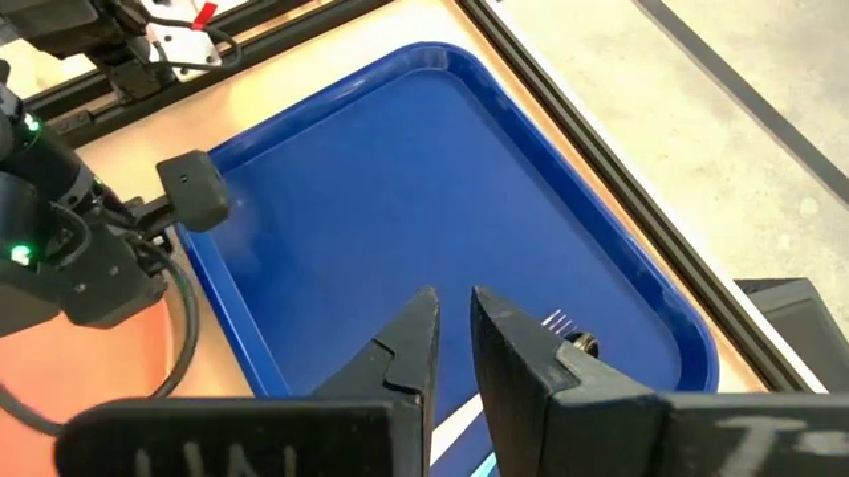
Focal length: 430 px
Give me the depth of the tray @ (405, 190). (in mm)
about 462 millimetres
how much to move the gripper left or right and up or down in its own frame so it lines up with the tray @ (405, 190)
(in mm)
32 millimetres left / 58 millimetres down
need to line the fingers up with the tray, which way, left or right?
left
